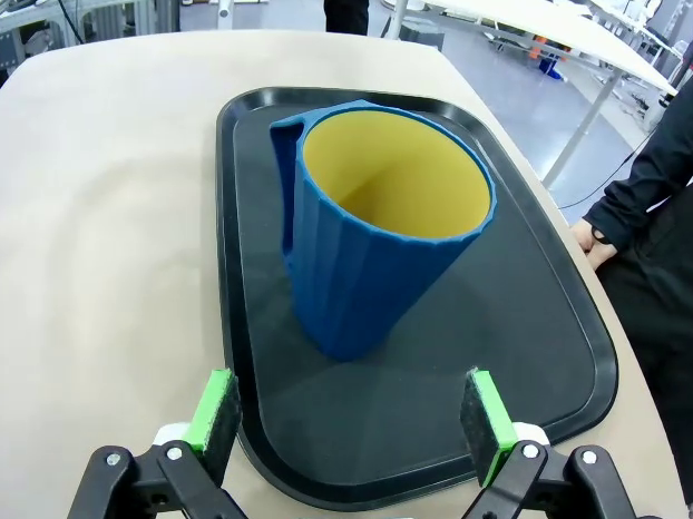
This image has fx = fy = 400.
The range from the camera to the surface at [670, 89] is 41.5 inches.
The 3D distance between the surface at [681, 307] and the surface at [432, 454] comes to 13.3 inches.
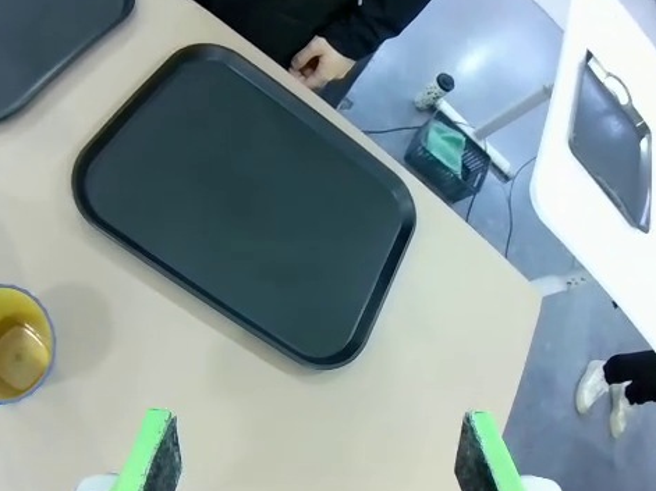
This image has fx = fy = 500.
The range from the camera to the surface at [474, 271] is 25.6 inches.
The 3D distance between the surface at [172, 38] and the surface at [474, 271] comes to 19.0 inches.
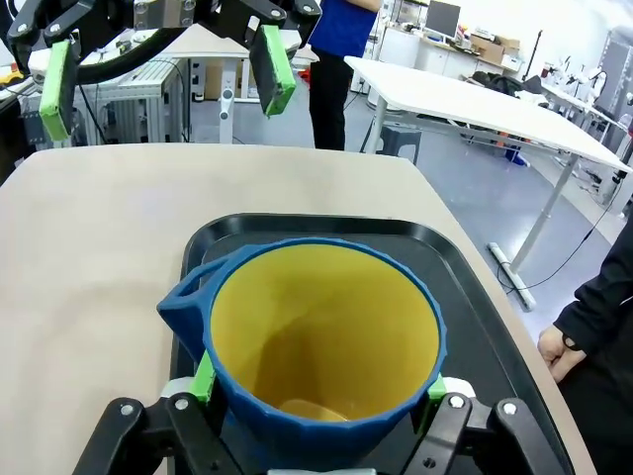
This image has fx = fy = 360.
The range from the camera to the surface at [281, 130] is 108.5 inches.
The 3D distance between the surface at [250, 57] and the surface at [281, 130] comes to 108.1 inches.
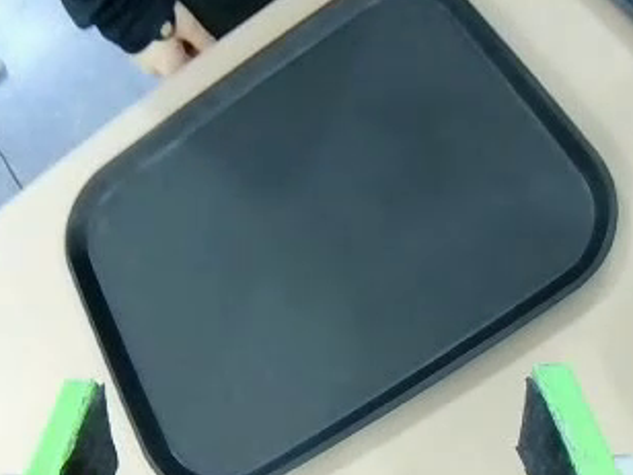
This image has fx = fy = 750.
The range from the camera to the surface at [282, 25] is 21.6 inches.
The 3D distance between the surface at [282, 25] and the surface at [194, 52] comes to 6.7 inches.
